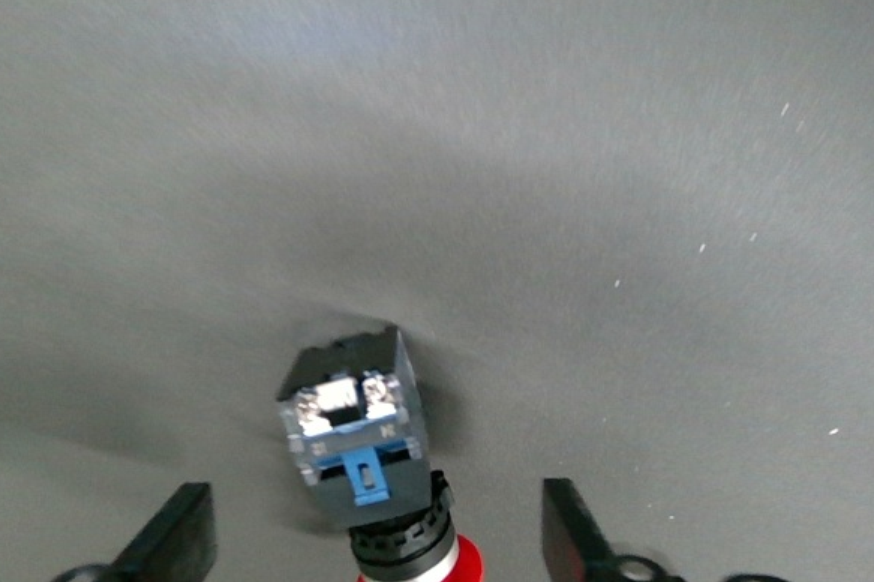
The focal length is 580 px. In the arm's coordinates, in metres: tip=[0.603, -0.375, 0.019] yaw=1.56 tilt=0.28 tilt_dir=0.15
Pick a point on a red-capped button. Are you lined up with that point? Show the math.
Red-capped button: pixel (384, 497)
Where the gripper would land: (380, 520)
Error right in the image: about 0.002 m
Error up in the image: about 0.019 m
Image right, in the arm's axes = (cos(yaw), sin(yaw)) = (cos(1.56), sin(1.56)) = (0.011, 1.000)
Image up, in the arm's axes = (-sin(yaw), cos(yaw)) = (-1.000, 0.011)
Move = error right * image right + error up * image up = 0.002 * (0.011, 1.000) + 0.019 * (-1.000, 0.011) = (-0.019, 0.002) m
Goal = tip + move = (0.603, -0.375) + (-0.019, 0.002) = (0.584, -0.373) m
Distance to move = sqrt((-0.019)^2 + 0.002^2) = 0.019 m
Lined up (within 0.02 m)? 0.019 < 0.02, so yes
